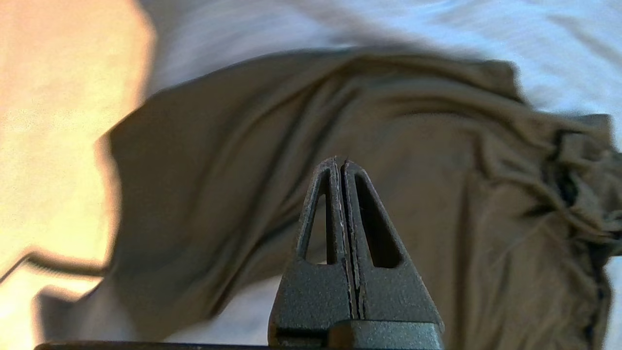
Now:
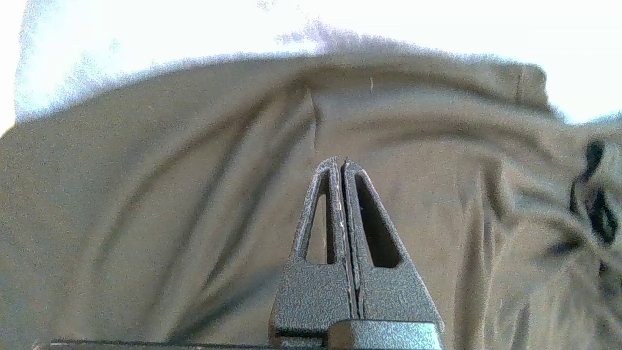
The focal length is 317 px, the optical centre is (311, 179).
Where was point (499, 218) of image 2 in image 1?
[486, 178]
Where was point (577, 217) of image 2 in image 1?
[548, 185]
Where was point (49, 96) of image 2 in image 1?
[180, 73]
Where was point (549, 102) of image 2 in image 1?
[519, 91]
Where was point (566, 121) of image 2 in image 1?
[535, 110]
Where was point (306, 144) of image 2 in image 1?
[346, 113]
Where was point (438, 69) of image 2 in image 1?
[437, 64]
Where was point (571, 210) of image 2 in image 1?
[543, 180]
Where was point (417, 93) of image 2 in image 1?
[422, 80]
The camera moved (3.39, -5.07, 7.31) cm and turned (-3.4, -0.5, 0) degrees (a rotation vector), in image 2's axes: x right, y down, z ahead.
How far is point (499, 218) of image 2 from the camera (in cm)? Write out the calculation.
Same point in image 1: (486, 178)
Lens distortion: small
Corrected for the turn = (486, 178) rotated by (3.4, 0.5, 0) degrees = (490, 159)
Disparity in y = 159 − 218 = -59 px
Pixels from centre = 159 − 179 = -20 px
Depth = (focal length × move down − pixels from centre × move ahead) / disparity = (317 × (-5.07) − (-20) × 7.31) / (-59) = (-1607.19 − (-146.2)) / (-59) = -1460.99 / (-59) = 24.8 cm
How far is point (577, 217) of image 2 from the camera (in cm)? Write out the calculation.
Same point in image 1: (548, 185)
Lens distortion: small
Corrected for the turn = (548, 185) rotated by (3.4, 0.5, 0) degrees = (552, 166)
Disparity in y = 166 − 217 = -51 px
Pixels from centre = 166 − 179 = -13 px
Depth = (focal length × move down − pixels from centre × move ahead) / disparity = (317 × (-5.07) − (-13) × 7.31) / (-51) = (-1607.19 − (-95.03)) / (-51) = -1512.16 / (-51) = 29.7 cm
